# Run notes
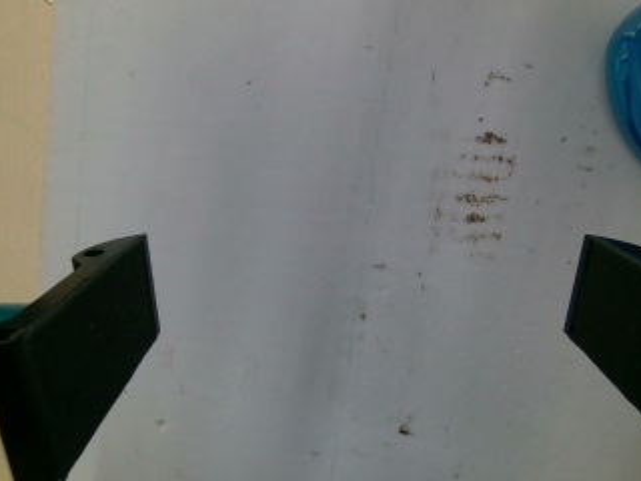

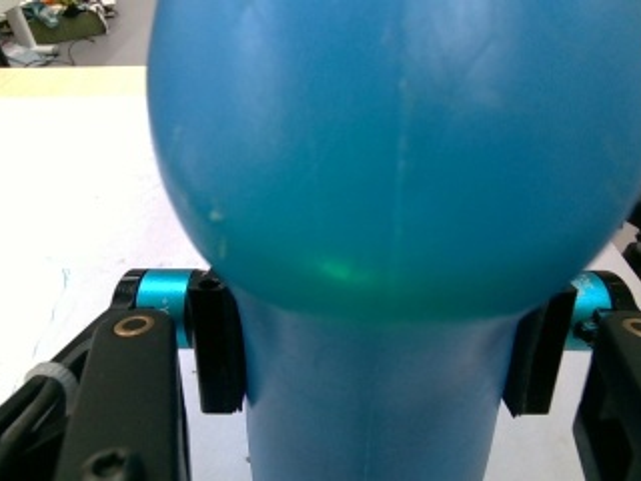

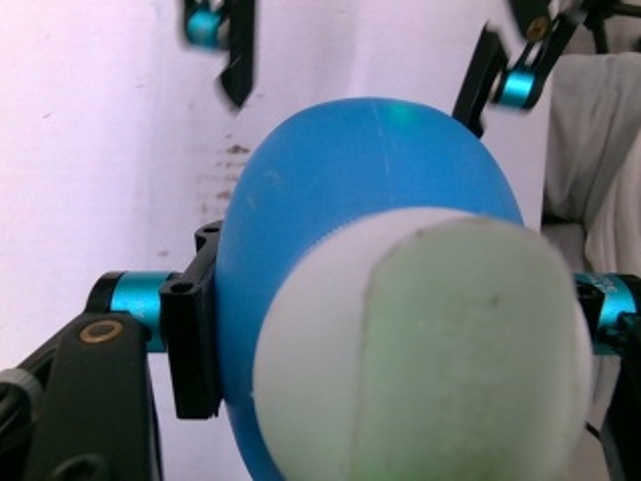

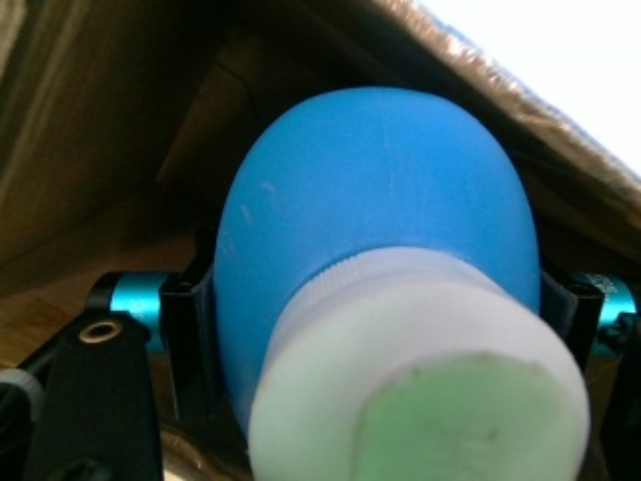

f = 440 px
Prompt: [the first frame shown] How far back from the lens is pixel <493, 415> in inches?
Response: That's 10.2 in.

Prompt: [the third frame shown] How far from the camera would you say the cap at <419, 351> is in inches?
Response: 2.2 in or so.

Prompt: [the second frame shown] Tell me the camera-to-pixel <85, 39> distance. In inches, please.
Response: 87.2 in, roughly.

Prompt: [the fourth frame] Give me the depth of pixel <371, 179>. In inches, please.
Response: 3.0 in from the camera.

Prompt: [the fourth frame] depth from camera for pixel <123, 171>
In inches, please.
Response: I'd say 6.5 in.

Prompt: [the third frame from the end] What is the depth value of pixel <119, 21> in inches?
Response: Approximately 95.8 in.

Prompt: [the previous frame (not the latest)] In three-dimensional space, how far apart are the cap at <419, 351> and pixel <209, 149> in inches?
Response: About 11.6 in apart.

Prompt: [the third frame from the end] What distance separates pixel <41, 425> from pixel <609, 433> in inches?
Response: About 3.4 in, straight-line.

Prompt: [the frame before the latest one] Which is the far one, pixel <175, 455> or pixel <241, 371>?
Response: Pixel <175, 455>, it's more distant.

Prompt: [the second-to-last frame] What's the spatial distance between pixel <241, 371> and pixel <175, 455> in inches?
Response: roughly 11.8 in

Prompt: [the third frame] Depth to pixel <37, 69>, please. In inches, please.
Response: 12.3 in, roughly.

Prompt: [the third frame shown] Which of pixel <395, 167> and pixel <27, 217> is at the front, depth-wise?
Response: Going with pixel <395, 167>.

